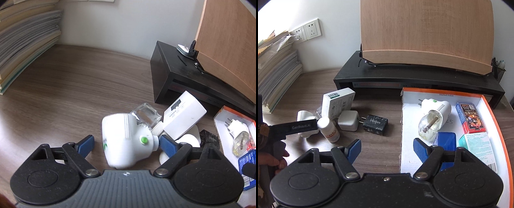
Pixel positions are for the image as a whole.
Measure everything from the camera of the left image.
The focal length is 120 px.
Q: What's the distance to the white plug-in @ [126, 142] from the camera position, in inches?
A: Close to 4.5 in.
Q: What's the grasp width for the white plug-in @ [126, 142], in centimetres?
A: I'd say 5.5 cm.
